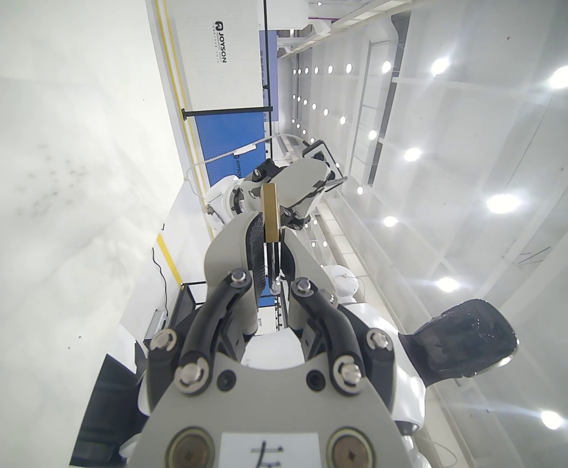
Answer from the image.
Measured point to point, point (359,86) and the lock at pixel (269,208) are 25 ft apart.
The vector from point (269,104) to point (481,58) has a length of 14 ft.
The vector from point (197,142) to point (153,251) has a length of 6 ft.
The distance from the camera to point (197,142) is 9 ft.
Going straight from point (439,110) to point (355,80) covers 9 ft.
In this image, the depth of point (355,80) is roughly 20 ft.
